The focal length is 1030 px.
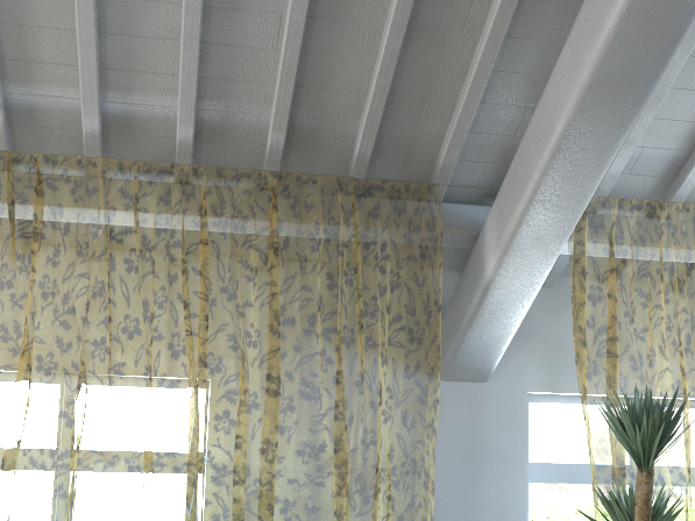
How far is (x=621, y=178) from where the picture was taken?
536 centimetres

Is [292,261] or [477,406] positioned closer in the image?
[477,406]

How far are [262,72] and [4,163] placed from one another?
6.83 meters

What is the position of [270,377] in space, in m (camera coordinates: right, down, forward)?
(-1.11, 1.70, 14.96)

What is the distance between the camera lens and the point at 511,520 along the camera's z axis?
19.0 ft

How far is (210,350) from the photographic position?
10.6 metres

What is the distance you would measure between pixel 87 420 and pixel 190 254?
2.05 metres

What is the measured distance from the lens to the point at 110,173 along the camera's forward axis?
10.7m

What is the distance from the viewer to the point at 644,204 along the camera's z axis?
1137 cm

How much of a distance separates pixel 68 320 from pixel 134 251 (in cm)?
98

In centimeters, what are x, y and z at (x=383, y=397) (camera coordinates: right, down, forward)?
(36, 135, 1015)

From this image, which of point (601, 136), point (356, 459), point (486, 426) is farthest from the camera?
point (356, 459)

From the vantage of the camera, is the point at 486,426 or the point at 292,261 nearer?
the point at 486,426

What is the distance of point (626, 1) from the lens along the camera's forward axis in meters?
3.67

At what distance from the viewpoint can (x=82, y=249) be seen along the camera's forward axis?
10906 mm

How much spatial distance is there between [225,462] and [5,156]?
387 cm

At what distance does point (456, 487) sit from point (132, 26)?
10.0ft

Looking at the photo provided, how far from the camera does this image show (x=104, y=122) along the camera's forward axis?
191 inches

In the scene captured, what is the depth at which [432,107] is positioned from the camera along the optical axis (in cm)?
488

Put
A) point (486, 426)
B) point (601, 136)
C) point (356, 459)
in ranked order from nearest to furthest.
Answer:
point (601, 136) < point (486, 426) < point (356, 459)

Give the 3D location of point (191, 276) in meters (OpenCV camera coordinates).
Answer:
(-1.63, 0.17, 10.82)

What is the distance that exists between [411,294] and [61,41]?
708 centimetres

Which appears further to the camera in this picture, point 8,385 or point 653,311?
point 653,311
